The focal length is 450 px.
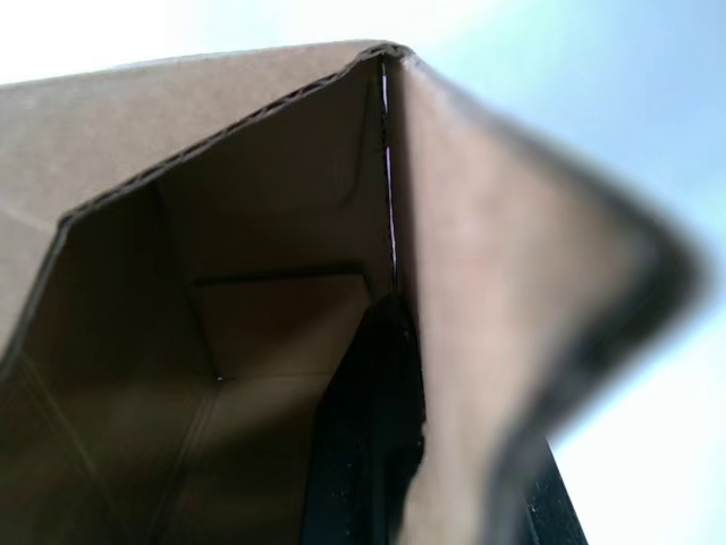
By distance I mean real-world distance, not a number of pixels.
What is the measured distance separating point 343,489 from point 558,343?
0.136 ft

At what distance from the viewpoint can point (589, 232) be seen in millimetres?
90

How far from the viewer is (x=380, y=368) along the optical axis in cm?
6.9

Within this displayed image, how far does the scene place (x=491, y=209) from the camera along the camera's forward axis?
7.5cm

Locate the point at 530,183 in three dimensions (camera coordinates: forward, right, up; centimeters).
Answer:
(8.2, 3.1, 1.6)

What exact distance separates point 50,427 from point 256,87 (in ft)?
0.20

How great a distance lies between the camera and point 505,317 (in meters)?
0.07

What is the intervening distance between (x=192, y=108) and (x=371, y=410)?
45mm

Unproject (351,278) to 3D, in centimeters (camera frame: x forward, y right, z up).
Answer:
(10.5, -0.3, -0.2)

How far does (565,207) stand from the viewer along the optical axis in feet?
0.28

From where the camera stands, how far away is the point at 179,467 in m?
0.10

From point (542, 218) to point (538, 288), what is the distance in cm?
1.4

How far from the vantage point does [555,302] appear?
7.4 centimetres

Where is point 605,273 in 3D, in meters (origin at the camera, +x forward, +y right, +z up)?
(0.092, 0.050, 0.000)

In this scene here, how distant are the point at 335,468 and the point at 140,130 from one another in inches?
1.86

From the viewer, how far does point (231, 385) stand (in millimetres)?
120

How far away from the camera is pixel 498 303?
68 millimetres
